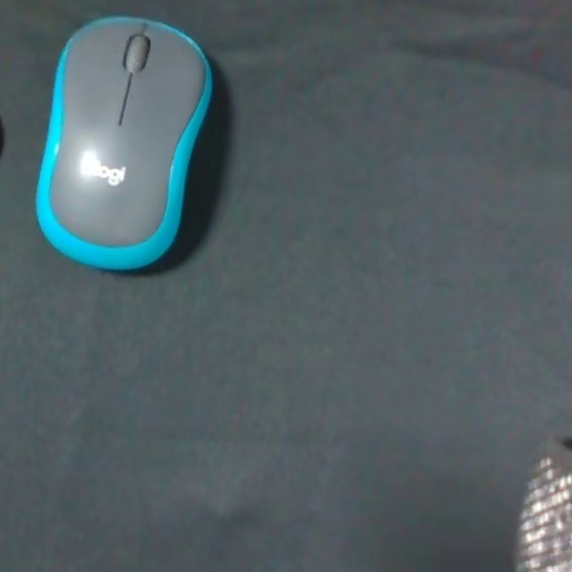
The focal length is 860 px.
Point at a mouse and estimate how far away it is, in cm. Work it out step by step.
Location: (124, 142)
Edges: (88, 265), (149, 20)
Span in pixels = √((149 - 88)² + (265 - 20)²) = 252 px
Actual span ≈ 9.7 cm
Depth = focal length · actual span / span in pixels = 860 · 9.7 / 252 = 33.1 cm
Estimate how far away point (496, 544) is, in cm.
33.5
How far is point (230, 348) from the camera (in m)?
0.339
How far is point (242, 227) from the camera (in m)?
0.342
